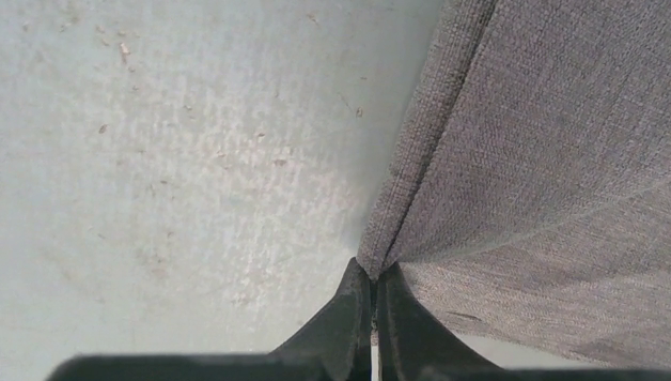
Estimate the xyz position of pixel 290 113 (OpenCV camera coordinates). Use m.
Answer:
(-0.014, -0.025, 0.155)

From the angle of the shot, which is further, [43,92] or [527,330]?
[527,330]

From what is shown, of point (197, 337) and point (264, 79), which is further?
point (197, 337)

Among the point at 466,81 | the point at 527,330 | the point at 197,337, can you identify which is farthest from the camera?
the point at 197,337

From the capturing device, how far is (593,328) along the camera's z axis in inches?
7.27

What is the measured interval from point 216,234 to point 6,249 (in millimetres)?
88

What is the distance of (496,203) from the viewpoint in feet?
0.50

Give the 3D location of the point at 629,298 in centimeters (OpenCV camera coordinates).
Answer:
(11.9, 4.3, 17.4)

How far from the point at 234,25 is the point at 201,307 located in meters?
0.12

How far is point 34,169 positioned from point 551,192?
7.18 inches

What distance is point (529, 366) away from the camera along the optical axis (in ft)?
0.64

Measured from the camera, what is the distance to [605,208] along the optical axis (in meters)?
0.15

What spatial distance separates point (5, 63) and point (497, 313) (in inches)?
7.71

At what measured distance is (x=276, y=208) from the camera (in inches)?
6.82

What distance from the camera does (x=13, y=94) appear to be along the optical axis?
0.16 metres

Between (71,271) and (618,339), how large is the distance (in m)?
0.23

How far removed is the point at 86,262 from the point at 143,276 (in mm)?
23

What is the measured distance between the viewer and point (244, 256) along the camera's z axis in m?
0.19

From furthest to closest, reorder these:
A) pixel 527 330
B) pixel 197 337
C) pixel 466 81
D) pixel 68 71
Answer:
pixel 197 337
pixel 527 330
pixel 68 71
pixel 466 81

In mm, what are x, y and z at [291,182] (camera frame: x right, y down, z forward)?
(-15, -3, 167)

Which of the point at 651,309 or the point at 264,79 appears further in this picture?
the point at 651,309

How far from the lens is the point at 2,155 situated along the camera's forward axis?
0.573 ft

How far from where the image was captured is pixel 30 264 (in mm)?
199
